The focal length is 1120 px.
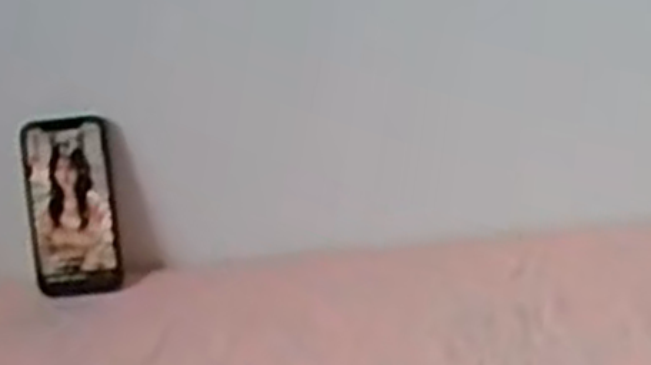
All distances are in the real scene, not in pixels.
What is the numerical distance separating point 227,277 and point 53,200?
0.155 meters

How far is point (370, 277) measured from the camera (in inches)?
34.65

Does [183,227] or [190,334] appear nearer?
[190,334]

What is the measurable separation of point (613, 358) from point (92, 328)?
0.389 metres

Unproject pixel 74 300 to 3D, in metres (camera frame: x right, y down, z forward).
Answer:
(-0.201, 0.094, 0.905)

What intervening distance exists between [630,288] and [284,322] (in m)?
0.258

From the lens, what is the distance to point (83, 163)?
908 millimetres

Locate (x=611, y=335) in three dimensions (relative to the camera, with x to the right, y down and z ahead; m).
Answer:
(0.199, 0.106, 0.787)

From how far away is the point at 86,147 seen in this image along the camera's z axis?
907 mm

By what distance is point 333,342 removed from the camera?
0.799 meters

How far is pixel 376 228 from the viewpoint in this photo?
1015 mm

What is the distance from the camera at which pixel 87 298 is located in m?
0.914

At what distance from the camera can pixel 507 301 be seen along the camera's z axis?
837 mm

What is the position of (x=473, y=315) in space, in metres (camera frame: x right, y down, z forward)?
(0.107, 0.097, 0.821)

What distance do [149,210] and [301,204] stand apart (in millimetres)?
137

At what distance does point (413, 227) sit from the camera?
1.020m

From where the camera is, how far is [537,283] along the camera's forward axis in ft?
2.818

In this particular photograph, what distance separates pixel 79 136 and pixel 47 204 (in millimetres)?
62

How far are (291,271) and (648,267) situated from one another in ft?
0.916
